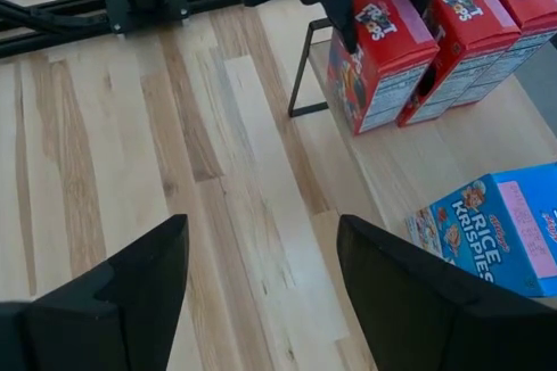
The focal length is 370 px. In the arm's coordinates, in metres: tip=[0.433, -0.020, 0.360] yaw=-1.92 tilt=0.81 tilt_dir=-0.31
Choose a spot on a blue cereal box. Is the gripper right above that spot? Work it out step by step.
Blue cereal box: pixel (506, 229)
Where the gripper would land: (252, 317)
Offset right in the image ≈ 0.145 m
Offset up in the image ≈ 0.031 m
Image right, in the arm's axes = (cos(yaw), sin(yaw)) = (cos(-1.92), sin(-1.92)) = (-0.342, -0.940)
Image up, in the arm's axes = (-sin(yaw), cos(yaw)) = (0.940, -0.342)
Move = offset right × image right + offset up × image up = 0.145 × (-0.342, -0.940) + 0.031 × (0.940, -0.342) = (-0.020, -0.147) m
Target = tip + move = (0.433, -0.020) + (-0.020, -0.147) = (0.413, -0.167) m
Distance to move = √((-0.020)² + (-0.147)²) = 0.148 m
Lined up (within 0.02 m)? 0.148 ≥ 0.02, so no
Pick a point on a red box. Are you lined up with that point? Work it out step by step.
Red box: pixel (539, 7)
Where the gripper would land: (252, 317)
Offset right in the image ≈ 0.207 m
Offset up in the image ≈ 0.189 m
Image right, in the arm's axes = (cos(yaw), sin(yaw)) = (cos(-1.92), sin(-1.92)) = (-0.342, -0.940)
Image up, in the arm's axes = (-sin(yaw), cos(yaw)) = (0.940, -0.342)
Move = offset right × image right + offset up × image up = 0.207 × (-0.342, -0.940) + 0.189 × (0.940, -0.342) = (0.107, -0.259) m
Target = tip + move = (0.433, -0.020) + (0.107, -0.259) = (0.540, -0.279) m
Distance to move = √(0.107² + (-0.259)²) = 0.280 m
Lined up (within 0.02 m)? 0.280 ≥ 0.02, so no
